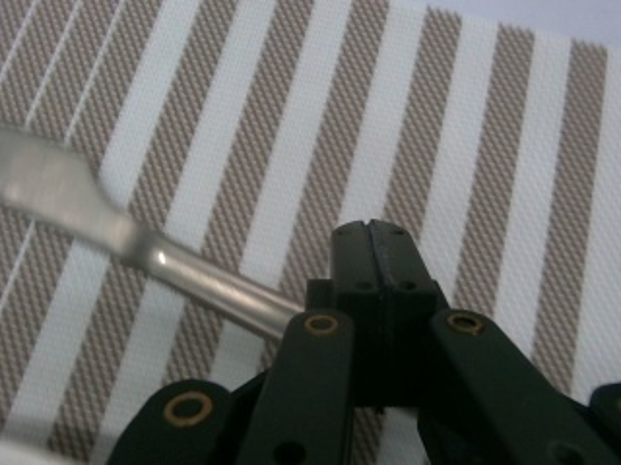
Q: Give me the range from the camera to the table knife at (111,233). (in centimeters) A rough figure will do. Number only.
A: 11
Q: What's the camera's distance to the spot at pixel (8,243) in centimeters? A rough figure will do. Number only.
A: 11
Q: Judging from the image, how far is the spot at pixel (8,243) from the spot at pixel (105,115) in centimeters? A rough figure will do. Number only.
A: 4
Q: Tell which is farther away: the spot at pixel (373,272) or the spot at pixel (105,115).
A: spot at pixel (105,115)
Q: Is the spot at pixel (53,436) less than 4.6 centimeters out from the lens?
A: Nope.
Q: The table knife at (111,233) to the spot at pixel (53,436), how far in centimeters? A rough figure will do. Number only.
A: 5
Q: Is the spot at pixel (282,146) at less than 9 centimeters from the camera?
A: Nope.
